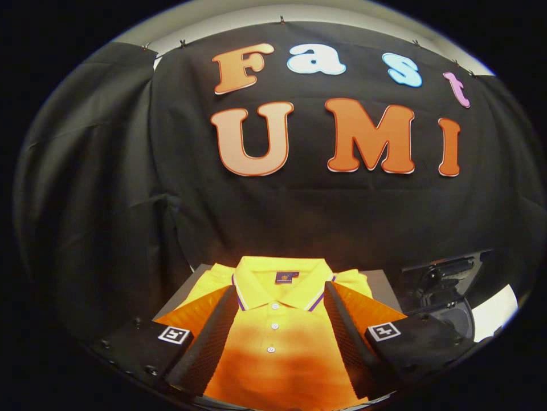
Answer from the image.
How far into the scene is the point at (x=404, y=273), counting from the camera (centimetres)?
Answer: 70.7 centimetres
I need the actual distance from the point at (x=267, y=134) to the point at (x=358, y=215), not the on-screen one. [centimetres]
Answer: 50.4 centimetres
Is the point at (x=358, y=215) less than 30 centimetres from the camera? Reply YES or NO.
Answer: NO
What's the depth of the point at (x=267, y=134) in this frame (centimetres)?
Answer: 63.2 centimetres
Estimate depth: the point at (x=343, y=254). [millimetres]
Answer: 744 millimetres
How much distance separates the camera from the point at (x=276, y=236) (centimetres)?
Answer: 76.2 centimetres
